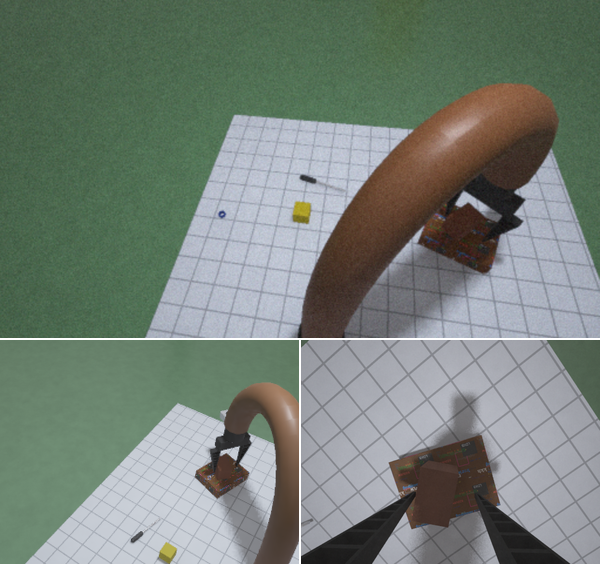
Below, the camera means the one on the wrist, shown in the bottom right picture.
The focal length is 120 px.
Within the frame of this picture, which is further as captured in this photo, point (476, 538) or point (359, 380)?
point (476, 538)

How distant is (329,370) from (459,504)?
31.9 cm

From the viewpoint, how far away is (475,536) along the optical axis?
230mm

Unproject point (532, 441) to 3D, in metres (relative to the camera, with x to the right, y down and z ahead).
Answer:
(0.147, -0.019, 0.212)

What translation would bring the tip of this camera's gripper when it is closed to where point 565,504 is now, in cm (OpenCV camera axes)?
(22.3, 4.0, 6.0)

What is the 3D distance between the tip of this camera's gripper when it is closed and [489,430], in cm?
13.3

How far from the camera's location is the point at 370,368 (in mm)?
205

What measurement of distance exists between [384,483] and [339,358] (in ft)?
0.76

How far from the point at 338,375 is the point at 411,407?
0.14 meters

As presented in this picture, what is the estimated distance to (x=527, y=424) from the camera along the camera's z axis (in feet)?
0.69

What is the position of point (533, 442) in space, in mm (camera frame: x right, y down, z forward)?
(149, -18, 212)

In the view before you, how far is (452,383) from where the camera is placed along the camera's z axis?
0.673 feet

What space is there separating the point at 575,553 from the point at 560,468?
17.3cm

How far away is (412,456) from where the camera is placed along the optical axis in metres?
0.18

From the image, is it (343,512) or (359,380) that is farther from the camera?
(343,512)

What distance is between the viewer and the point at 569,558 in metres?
0.23

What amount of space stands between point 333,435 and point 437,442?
0.19m

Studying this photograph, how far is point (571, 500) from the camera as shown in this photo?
0.22 metres

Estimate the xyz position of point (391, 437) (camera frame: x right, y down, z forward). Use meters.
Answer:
(-0.108, -0.026, 0.215)

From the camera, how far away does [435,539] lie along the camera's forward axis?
231 millimetres

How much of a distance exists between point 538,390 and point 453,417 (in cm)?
15.4

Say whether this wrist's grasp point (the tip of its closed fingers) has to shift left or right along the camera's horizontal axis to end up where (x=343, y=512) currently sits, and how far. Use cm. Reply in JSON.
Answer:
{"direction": "left", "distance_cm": 19.9}

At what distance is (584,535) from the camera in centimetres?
22.6

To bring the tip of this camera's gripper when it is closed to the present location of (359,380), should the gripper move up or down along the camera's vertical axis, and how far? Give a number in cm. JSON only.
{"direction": "up", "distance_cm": 18.4}
